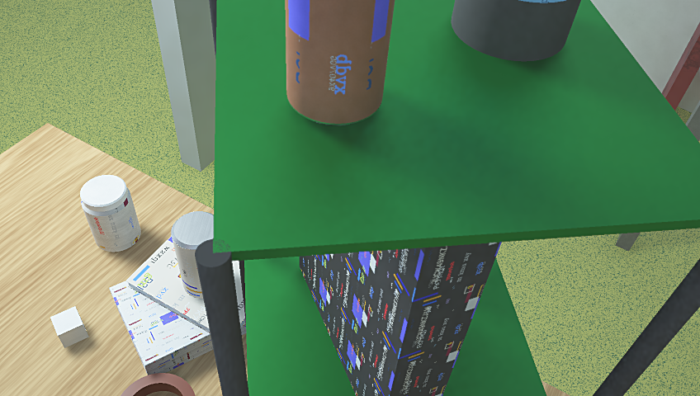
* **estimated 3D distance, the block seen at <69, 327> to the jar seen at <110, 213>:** 6.8 inches
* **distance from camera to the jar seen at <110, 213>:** 36.6 inches
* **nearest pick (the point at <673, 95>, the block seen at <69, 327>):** the block seen at <69, 327>
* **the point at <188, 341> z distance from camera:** 33.5 inches
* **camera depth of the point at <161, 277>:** 35.6 inches
